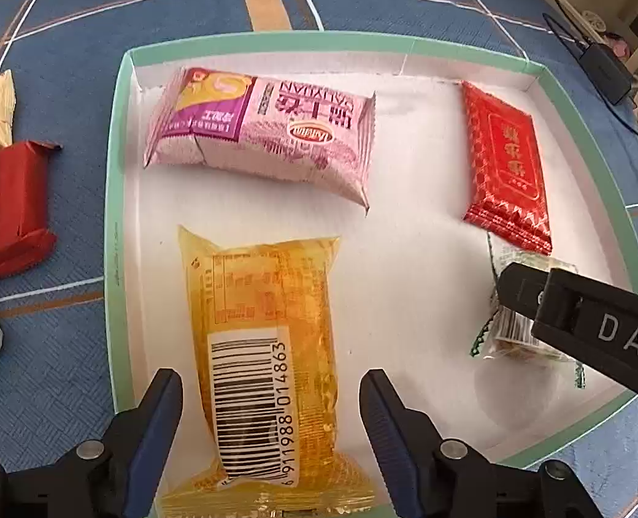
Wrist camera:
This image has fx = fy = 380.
What's the camera's distance to the surface at x=210, y=299 (centimeters)? Round it. Digits only.

11

What's the camera's distance to the surface at x=21, y=39 (centimeters)? Round it. Digits only.

19

What's the camera's distance to the surface at x=466, y=49 (centimeters)? Round it. Digits only.

21

